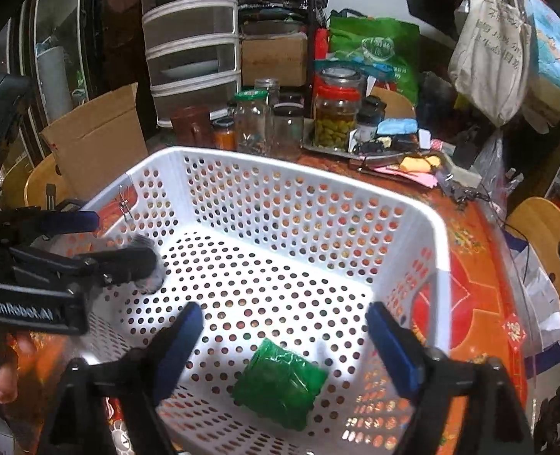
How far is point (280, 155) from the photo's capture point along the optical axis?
0.46 meters

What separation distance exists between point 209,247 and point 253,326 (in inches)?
4.69

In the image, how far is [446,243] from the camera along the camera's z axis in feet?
0.45

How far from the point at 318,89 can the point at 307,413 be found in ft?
1.70

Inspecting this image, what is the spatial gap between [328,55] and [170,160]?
0.80m

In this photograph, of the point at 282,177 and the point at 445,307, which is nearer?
the point at 445,307

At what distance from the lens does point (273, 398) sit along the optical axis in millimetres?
156

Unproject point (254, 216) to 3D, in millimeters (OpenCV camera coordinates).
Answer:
(-28, -13, 264)

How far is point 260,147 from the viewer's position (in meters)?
0.43

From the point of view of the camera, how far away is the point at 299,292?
24.0 cm

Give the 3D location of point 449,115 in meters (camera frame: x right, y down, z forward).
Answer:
(0.696, -0.480, 0.715)

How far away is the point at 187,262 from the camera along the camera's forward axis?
27.6 cm

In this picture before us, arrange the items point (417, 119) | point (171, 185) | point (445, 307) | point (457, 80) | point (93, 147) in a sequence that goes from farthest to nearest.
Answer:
1. point (417, 119)
2. point (457, 80)
3. point (93, 147)
4. point (171, 185)
5. point (445, 307)

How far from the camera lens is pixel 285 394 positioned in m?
0.16

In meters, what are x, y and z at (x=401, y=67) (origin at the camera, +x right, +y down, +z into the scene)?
(0.455, -0.617, 0.661)

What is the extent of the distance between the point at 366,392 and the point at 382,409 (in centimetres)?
4.1

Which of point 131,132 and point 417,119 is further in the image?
point 417,119

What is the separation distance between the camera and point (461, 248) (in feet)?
0.97

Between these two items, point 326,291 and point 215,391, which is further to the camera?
point 326,291

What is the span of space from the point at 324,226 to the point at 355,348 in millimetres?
124

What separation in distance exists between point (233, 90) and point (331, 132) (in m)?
0.27

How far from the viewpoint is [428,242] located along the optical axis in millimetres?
153

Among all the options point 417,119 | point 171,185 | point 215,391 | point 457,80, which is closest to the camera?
point 215,391
